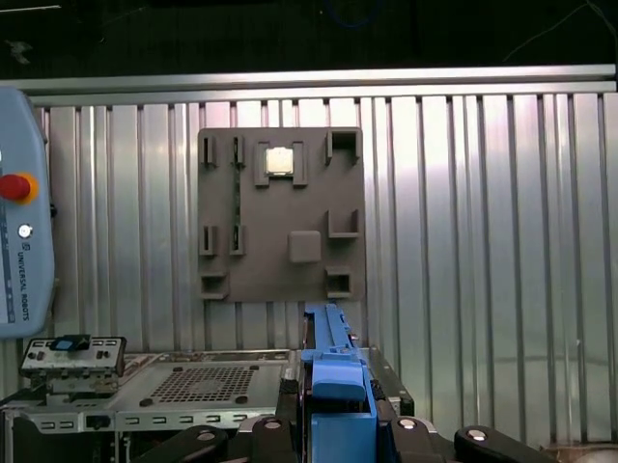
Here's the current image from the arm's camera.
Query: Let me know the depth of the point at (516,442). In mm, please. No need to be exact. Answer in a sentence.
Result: I'd say 101 mm.
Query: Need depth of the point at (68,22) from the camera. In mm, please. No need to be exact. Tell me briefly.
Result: About 1284 mm from the camera.
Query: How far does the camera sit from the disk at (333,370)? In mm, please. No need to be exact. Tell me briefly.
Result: Somewhere near 126 mm.
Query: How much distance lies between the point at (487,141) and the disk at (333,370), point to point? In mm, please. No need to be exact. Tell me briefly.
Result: Straight line: 456 mm.
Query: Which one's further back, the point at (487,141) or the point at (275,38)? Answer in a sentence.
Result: It's the point at (275,38).
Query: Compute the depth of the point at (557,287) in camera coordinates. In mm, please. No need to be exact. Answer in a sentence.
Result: That's 486 mm.
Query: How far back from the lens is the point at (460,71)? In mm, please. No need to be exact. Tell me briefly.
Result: Maybe 487 mm.
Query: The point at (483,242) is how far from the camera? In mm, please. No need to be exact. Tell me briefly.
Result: 486 mm.
